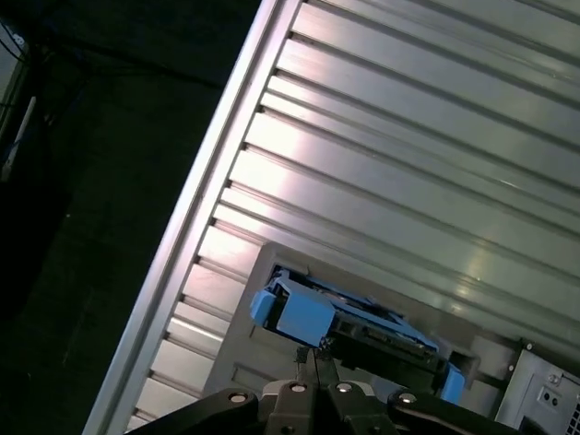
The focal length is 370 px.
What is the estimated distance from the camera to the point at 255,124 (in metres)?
0.357

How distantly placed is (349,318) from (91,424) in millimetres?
305

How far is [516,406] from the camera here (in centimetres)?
32.5

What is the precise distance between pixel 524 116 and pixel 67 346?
4.347 feet

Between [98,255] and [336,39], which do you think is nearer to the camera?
[336,39]

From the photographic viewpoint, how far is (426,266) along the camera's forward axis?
348 millimetres

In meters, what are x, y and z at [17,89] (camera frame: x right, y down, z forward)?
(-0.806, -0.377, 1.073)

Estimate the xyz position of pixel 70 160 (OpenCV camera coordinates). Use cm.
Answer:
(-70.7, -18.3, 117.1)

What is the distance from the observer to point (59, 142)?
1175mm

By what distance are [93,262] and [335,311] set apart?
45.58 inches

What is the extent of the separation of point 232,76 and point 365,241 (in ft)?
0.675

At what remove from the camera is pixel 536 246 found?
0.345m

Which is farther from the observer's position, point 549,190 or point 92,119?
point 92,119

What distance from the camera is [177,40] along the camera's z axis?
1.201 metres

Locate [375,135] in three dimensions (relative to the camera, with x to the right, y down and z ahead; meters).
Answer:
(0.083, -0.079, 0.353)

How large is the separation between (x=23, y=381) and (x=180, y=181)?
0.805 meters

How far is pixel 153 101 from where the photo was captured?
1176 millimetres

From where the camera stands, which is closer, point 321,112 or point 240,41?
point 321,112

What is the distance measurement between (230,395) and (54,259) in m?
1.277

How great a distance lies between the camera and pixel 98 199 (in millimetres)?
1162

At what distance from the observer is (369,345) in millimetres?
195
